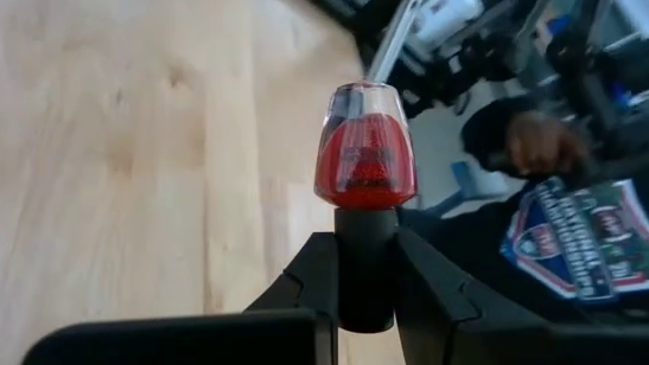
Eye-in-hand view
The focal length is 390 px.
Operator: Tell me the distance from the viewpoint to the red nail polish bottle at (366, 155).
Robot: About 9.1 centimetres.
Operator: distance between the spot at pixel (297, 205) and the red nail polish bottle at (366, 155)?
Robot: About 23.0 centimetres.
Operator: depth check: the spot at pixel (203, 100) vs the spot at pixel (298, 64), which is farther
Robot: The spot at pixel (298, 64).
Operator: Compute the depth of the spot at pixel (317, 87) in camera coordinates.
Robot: About 41.7 centimetres.
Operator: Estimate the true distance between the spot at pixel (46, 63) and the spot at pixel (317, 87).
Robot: About 25.5 centimetres.
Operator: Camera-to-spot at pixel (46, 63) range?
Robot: About 21.2 centimetres.
